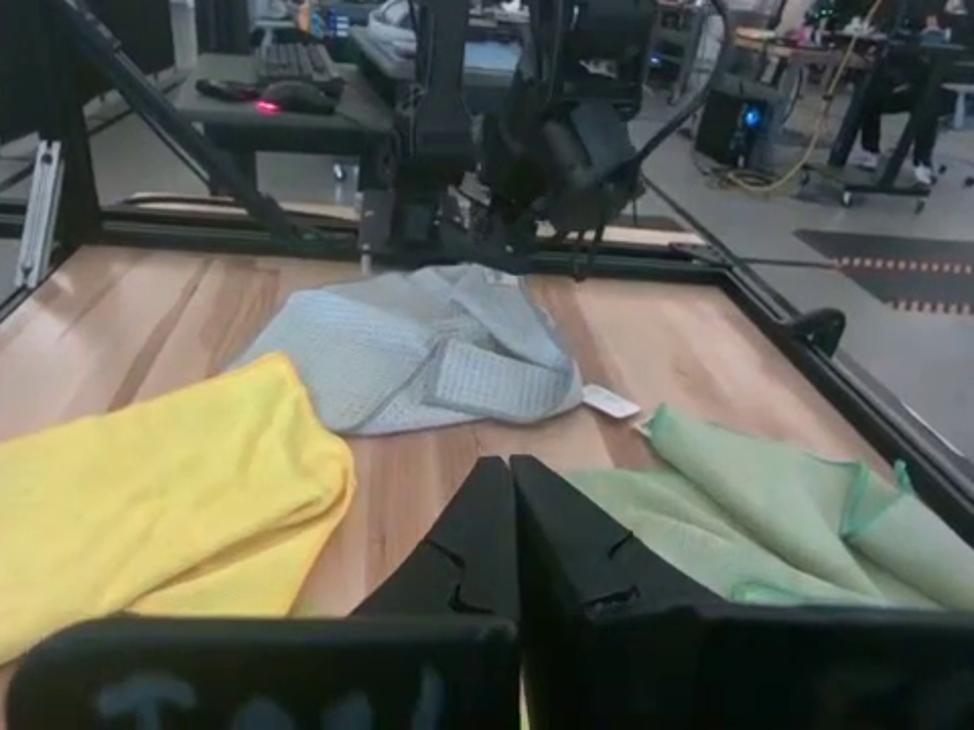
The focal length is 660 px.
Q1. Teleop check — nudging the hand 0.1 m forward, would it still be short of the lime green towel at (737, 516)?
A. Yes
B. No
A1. A. Yes

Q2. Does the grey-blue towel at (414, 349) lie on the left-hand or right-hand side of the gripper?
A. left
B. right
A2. A. left

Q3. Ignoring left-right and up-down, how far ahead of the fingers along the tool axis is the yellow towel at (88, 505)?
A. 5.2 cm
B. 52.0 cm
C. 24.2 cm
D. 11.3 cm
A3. C. 24.2 cm

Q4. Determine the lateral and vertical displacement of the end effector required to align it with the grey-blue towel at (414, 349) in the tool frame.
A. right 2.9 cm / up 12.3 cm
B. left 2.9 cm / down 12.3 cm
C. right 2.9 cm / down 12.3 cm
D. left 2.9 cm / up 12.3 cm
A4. B. left 2.9 cm / down 12.3 cm

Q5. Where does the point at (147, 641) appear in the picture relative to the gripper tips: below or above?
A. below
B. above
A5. A. below

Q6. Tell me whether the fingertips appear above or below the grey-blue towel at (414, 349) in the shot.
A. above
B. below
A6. B. below

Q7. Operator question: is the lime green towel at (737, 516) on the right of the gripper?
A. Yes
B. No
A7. A. Yes

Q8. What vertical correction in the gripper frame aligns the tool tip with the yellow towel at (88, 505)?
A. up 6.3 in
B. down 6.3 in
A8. B. down 6.3 in

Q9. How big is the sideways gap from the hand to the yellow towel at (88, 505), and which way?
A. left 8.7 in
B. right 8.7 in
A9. A. left 8.7 in

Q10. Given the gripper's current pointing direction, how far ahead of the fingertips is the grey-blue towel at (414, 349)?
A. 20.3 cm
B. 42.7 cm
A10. B. 42.7 cm

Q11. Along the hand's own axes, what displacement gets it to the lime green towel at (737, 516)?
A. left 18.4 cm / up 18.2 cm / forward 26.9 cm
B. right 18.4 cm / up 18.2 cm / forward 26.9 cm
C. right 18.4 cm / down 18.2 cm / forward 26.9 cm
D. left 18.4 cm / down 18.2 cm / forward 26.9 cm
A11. C. right 18.4 cm / down 18.2 cm / forward 26.9 cm

